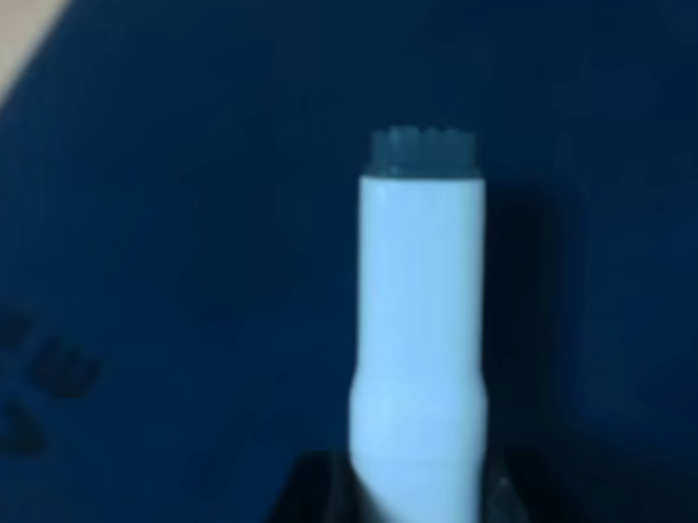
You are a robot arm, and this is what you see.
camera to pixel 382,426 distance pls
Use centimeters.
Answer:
10.5 centimeters
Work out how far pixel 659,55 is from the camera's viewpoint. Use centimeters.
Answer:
16.5 centimeters
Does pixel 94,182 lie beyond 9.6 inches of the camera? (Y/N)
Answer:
N
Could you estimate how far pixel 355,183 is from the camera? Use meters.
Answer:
0.165 meters
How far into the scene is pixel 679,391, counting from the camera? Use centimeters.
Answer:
17.5 centimeters
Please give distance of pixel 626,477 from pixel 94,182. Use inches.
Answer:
4.1 inches
